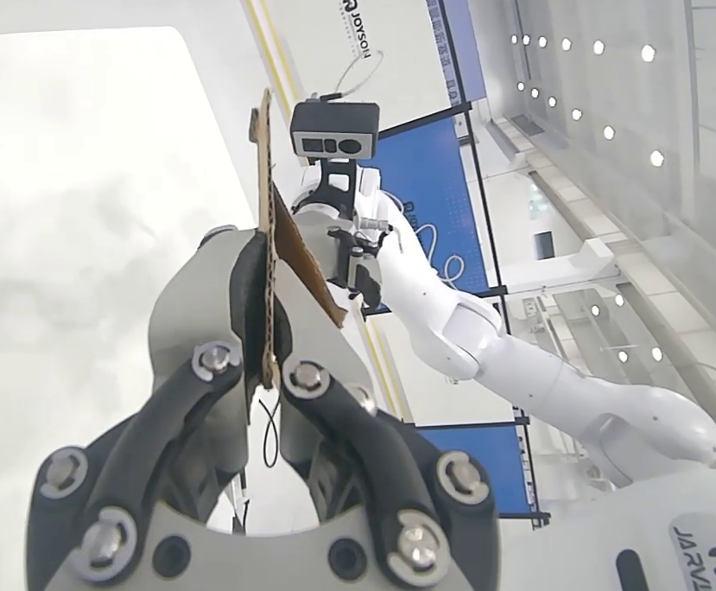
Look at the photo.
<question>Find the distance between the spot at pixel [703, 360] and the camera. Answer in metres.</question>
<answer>About 4.78 metres from the camera.</answer>
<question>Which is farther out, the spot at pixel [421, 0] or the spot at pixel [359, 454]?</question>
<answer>The spot at pixel [421, 0] is further away.</answer>
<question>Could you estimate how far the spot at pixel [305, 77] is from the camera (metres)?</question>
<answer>2.91 metres from the camera.</answer>
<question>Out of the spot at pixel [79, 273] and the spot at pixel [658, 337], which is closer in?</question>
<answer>The spot at pixel [79, 273] is the nearer one.</answer>
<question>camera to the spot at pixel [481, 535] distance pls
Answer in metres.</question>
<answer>Looks like 0.07 metres.</answer>
